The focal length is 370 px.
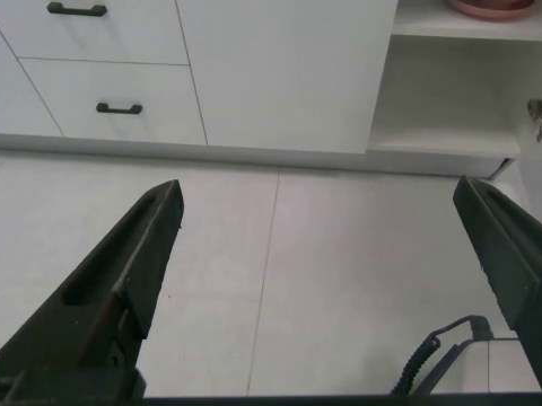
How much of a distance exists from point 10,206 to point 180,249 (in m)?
0.451

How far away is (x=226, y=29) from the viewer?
26.50 inches

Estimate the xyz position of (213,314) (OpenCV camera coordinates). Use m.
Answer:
(-0.110, 0.218, 0.730)

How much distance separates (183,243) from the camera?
2.769 feet

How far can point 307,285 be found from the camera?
76.4 centimetres

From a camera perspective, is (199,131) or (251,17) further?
(199,131)

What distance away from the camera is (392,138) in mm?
862

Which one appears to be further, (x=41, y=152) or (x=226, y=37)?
(x=41, y=152)

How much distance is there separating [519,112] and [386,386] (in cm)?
68.4

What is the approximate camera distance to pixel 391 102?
954 millimetres

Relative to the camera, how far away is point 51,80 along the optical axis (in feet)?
2.674

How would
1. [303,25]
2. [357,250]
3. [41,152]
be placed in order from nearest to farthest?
[303,25]
[357,250]
[41,152]

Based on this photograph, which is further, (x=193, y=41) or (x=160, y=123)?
(x=160, y=123)

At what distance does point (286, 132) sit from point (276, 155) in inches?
4.82

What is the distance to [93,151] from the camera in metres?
1.037

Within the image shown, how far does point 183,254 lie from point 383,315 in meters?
0.441

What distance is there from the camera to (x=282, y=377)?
2.115ft

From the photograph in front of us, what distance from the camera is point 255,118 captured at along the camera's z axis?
82.7 centimetres

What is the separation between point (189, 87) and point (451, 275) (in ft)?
2.239

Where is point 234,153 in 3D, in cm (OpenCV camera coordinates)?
(-9.3, -12.7, 97.6)

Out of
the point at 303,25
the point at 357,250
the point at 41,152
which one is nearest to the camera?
the point at 303,25

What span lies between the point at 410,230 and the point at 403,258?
0.083 metres

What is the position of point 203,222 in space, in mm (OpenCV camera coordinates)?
(-155, 47, 881)
